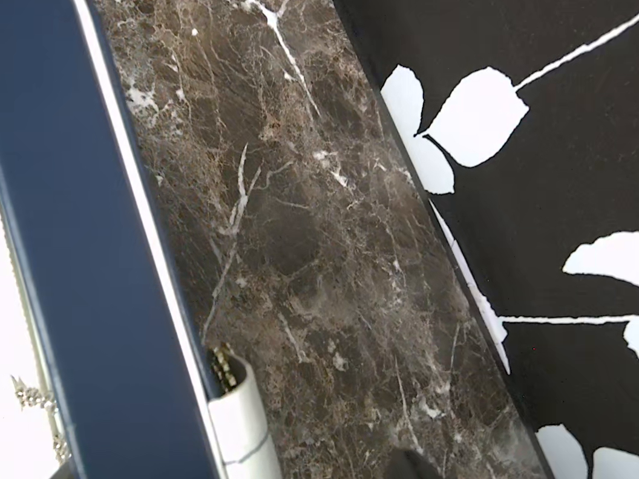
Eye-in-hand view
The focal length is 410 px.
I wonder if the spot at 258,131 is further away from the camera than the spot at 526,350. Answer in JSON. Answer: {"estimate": false}
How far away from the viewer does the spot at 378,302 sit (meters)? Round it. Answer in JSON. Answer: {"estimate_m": 0.40}
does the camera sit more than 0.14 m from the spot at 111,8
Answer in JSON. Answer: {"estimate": true}
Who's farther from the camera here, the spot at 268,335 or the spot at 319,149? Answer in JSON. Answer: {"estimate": "spot at 319,149"}
